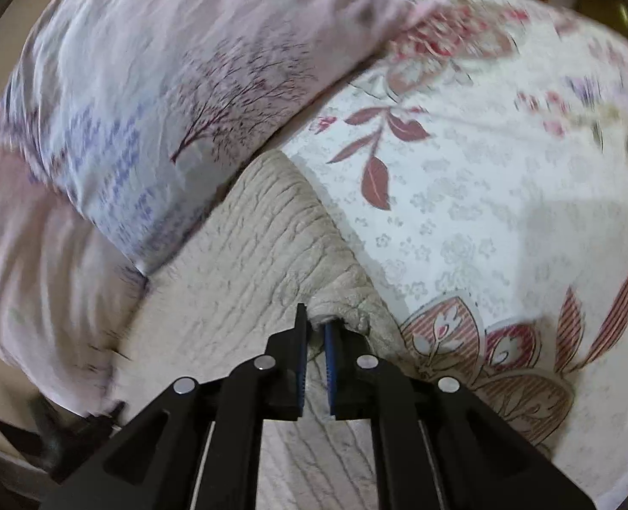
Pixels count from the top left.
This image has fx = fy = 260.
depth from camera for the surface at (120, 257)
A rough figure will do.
0.25 m
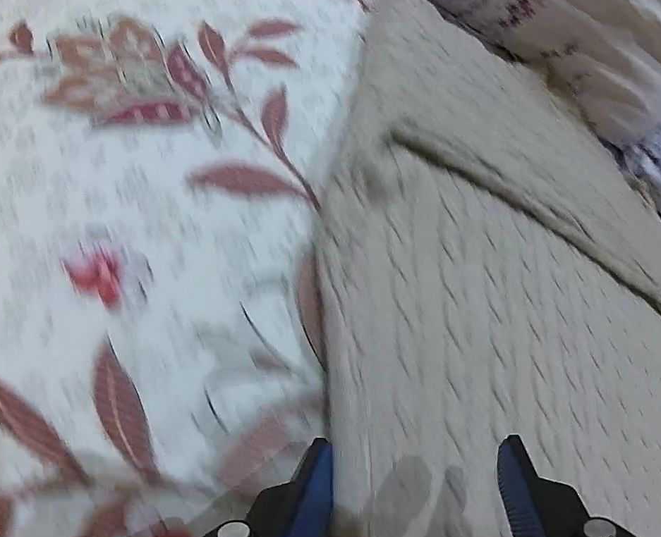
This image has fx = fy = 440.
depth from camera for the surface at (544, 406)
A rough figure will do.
0.15 m
